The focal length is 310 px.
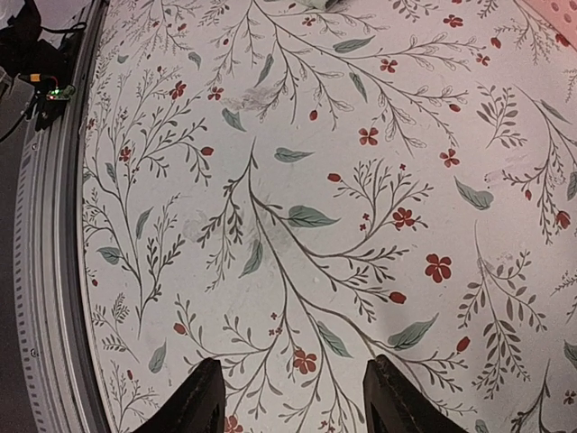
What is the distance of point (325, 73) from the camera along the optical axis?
0.213 meters

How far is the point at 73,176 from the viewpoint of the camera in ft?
0.910

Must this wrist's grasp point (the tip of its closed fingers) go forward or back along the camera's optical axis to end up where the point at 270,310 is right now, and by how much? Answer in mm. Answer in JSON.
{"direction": "forward", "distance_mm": 90}

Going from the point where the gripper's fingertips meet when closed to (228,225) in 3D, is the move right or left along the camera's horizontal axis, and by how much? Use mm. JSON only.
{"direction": "left", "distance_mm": 43}

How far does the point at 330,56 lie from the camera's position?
21.5 cm

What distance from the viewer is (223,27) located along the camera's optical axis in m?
0.261

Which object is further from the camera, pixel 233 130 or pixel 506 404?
pixel 233 130

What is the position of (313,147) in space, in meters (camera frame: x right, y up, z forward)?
(0.015, 0.045, 0.201)

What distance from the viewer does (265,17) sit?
24.8 cm

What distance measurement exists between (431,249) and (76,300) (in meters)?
0.303

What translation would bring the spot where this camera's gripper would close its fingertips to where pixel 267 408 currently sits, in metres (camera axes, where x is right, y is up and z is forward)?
(-0.016, -0.070, 0.075)

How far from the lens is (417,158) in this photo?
0.179 metres

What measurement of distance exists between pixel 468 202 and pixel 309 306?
0.114m

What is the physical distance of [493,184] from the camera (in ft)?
0.526

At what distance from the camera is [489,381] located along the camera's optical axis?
0.134 metres

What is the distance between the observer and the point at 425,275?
0.162 m

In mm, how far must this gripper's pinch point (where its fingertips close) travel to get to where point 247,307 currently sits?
99

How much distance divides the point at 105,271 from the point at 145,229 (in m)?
0.060

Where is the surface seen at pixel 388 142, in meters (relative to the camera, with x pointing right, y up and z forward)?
(0.063, 0.046, 0.187)

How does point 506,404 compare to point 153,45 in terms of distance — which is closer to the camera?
point 506,404

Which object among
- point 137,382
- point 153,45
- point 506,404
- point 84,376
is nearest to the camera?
point 506,404

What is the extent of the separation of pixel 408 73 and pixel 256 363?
222 mm

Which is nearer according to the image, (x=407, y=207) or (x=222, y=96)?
(x=407, y=207)

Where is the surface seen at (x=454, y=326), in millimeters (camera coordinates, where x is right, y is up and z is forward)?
(94, -63, 150)

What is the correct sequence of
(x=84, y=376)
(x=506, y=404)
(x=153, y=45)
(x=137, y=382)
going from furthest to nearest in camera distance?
(x=153, y=45) > (x=84, y=376) > (x=137, y=382) > (x=506, y=404)

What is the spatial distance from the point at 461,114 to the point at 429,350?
0.493 feet

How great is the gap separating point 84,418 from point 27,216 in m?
0.253
